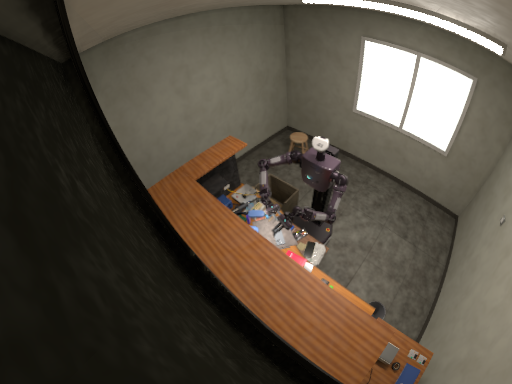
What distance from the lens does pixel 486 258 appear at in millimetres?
1096

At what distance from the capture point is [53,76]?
497 millimetres

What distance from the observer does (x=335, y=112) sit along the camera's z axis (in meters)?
3.22

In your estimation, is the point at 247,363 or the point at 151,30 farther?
the point at 151,30

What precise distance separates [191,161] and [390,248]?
8.374 feet

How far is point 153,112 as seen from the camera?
7.101 feet

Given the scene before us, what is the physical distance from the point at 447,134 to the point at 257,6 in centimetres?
315.6

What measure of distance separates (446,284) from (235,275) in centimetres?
259.0

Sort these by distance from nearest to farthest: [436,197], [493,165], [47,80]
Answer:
[47,80], [493,165], [436,197]

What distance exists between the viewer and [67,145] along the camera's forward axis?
14.44 inches

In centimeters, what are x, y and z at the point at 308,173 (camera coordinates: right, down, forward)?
(43.0, -15.2, 170.8)

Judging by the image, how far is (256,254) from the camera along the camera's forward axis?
1.05 m

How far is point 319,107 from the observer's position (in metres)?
3.39

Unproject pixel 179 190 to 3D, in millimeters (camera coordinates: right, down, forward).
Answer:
(-528, -10, 1410)

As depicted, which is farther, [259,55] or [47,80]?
[259,55]

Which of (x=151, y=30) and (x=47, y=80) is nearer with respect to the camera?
(x=47, y=80)

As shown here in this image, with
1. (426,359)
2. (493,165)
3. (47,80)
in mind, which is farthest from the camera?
(493,165)

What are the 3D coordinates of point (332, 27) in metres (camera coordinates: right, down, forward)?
(1.085, -2.334, 2.260)

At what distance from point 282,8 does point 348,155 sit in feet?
9.16

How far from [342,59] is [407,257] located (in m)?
2.88

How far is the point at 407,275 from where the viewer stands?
203.4 cm

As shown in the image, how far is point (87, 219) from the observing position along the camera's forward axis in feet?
0.86

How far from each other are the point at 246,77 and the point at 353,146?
6.887 ft
